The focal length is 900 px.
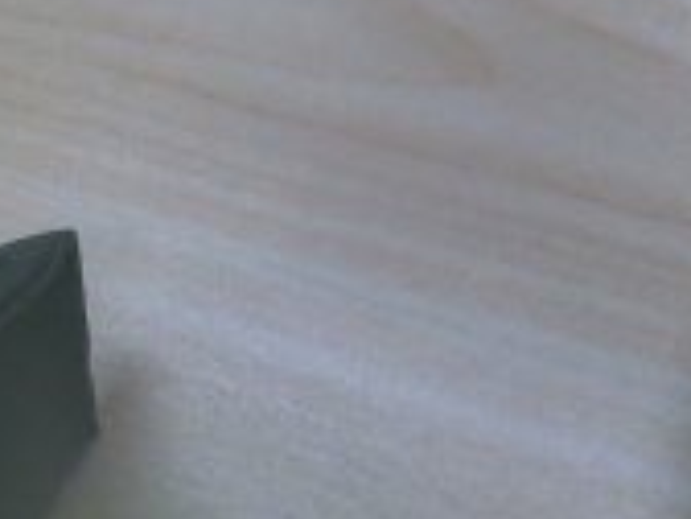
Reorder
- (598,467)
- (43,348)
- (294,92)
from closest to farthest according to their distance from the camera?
1. (43,348)
2. (598,467)
3. (294,92)

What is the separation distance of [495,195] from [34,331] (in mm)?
77

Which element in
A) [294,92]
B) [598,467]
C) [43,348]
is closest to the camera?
[43,348]

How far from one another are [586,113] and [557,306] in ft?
0.112

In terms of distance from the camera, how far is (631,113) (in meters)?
0.143

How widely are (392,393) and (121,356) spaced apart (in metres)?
0.040

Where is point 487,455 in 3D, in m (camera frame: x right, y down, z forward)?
(0.019, 0.027, 0.122)

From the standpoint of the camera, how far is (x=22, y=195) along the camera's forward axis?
0.481 ft

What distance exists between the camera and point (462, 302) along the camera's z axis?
13.1cm

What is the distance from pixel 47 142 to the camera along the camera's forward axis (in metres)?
0.150

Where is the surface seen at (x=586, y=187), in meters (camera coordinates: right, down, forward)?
(0.037, -0.011, 0.138)

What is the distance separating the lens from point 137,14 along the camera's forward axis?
159mm

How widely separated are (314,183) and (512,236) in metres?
0.032

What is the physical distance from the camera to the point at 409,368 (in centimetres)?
12.8

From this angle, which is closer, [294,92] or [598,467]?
[598,467]

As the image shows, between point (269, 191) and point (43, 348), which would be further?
point (269, 191)

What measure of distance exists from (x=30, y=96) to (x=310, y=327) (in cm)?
6.6

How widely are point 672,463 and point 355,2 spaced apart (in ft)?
0.300

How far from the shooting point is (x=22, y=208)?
0.146 m

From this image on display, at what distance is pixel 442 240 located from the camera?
136 mm

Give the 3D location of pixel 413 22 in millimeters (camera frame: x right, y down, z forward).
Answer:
(12, -41, 153)

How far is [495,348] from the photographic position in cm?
12.8
